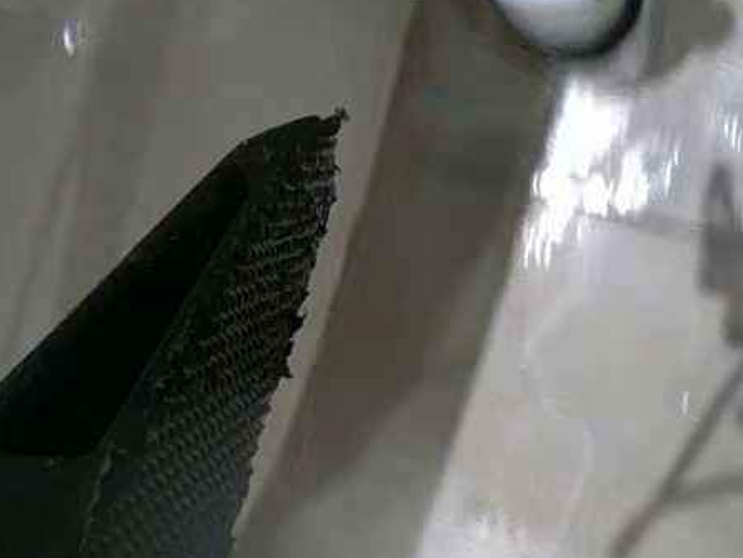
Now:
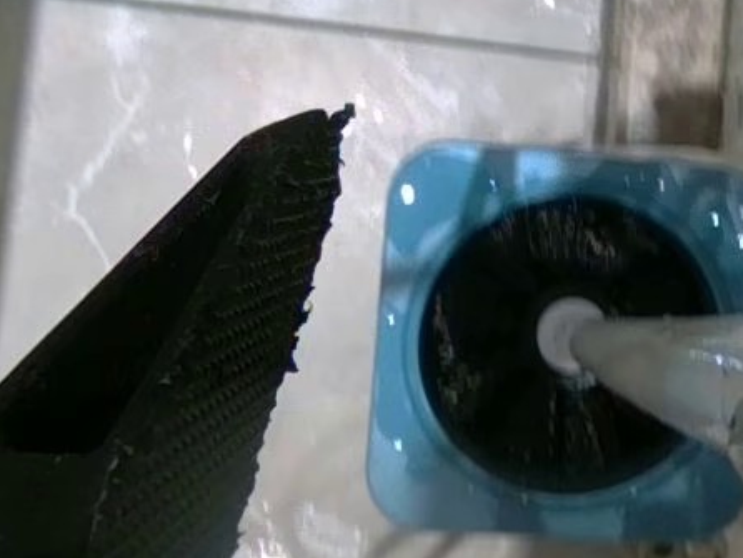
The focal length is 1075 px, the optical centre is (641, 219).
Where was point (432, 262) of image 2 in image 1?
out of view
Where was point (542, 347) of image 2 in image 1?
out of view
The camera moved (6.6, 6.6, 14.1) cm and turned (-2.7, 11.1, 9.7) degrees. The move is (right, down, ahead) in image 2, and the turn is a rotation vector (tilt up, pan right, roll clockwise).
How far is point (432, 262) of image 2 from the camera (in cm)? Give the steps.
Match in image 1: out of view, so can't triangulate
Depth by eye ~ 27.5 cm
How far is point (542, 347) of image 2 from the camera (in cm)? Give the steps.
Match in image 1: out of view, so can't triangulate
Depth by eye ~ 28.6 cm
